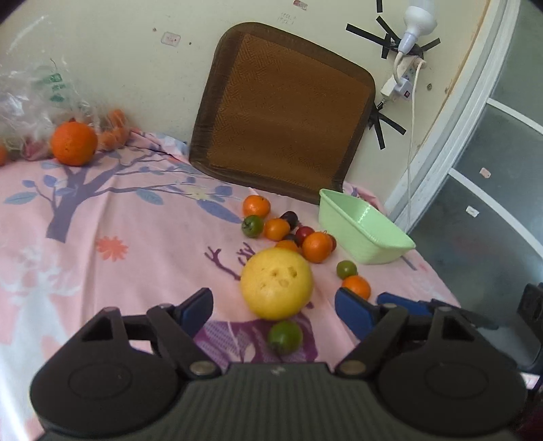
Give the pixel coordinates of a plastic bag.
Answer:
[31, 101]

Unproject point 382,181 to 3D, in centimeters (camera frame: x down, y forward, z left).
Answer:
(-16.5, 75.0, -33.6)

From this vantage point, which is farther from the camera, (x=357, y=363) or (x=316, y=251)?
(x=316, y=251)

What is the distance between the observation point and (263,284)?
203mm

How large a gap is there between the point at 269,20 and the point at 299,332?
0.527 m

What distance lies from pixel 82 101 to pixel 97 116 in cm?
4.3

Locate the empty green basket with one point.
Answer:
[367,233]

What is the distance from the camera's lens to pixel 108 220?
221 mm

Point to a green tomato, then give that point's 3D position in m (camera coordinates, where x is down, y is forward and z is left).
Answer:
(285, 337), at (0.084, 0.192, -0.006)

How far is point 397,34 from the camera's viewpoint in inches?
17.37

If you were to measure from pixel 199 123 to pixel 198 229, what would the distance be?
0.921 ft

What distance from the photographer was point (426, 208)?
27.46 inches

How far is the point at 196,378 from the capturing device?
0.055m

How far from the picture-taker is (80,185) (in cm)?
23.7

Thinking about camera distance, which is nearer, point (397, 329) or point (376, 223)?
point (397, 329)

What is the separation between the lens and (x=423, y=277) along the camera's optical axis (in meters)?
0.481

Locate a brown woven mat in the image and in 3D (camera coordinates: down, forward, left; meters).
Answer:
(285, 108), at (-0.263, 0.488, -0.016)

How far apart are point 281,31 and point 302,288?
479 millimetres

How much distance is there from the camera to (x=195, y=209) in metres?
0.318

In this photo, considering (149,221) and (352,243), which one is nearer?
(149,221)

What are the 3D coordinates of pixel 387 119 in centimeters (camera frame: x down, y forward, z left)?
(-31.4, 60.1, -30.2)

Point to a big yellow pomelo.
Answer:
(277, 283)
